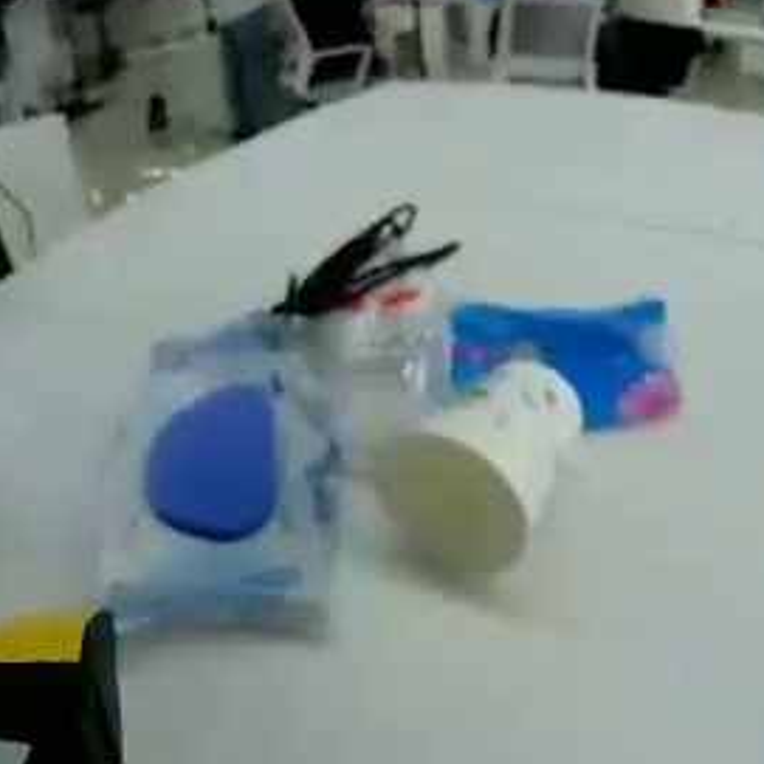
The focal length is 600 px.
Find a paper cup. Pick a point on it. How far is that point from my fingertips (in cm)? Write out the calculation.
Where the fingertips would meet: pixel (504, 602), depth ≈ 12.8 cm
Paper cup: pixel (463, 480), depth ≈ 21.4 cm
Forward = object depth - fingertip depth = 21.4 - 12.8 = 8.6 cm
Right of the fingertips ≈ -0.8 cm
Down from the fingertips ≈ -1.1 cm
Distance = √(forward² + right² + down²) = √(8.6² + (-0.8)² + (-1.1)²) = 8.7 cm
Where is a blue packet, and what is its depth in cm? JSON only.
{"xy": [226, 460], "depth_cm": 28.9}
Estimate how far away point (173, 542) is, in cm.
24.8
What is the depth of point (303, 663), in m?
0.207
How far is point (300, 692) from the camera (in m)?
0.197
